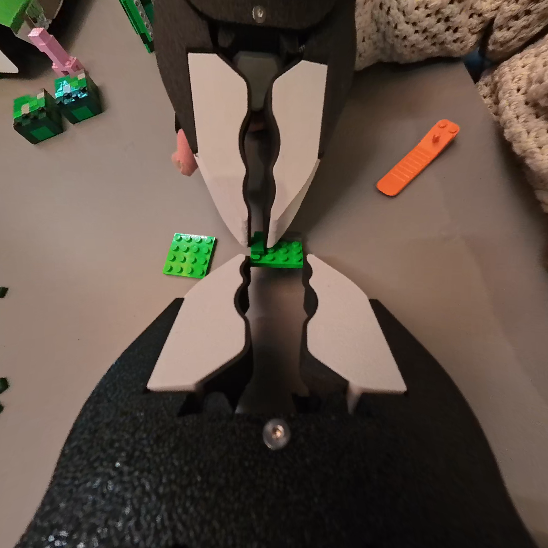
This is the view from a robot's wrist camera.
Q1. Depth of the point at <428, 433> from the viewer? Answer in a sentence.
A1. Looking through the camera, the point at <428, 433> is about 5.4 cm away.

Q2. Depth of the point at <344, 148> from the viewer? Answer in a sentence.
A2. Looking through the camera, the point at <344, 148> is about 18.4 cm away.

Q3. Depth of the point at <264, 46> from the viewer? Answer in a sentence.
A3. Looking through the camera, the point at <264, 46> is about 11.4 cm away.

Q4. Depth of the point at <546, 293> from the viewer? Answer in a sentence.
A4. Looking through the camera, the point at <546, 293> is about 13.2 cm away.

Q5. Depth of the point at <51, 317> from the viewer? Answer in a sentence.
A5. Looking through the camera, the point at <51, 317> is about 16.3 cm away.

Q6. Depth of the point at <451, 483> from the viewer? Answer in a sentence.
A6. Looking through the camera, the point at <451, 483> is about 4.3 cm away.

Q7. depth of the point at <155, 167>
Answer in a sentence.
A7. The range from the camera to the point at <155, 167> is 20.1 cm.

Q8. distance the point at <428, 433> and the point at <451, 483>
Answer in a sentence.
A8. The segment joining the point at <428, 433> and the point at <451, 483> has a length of 1.1 cm.

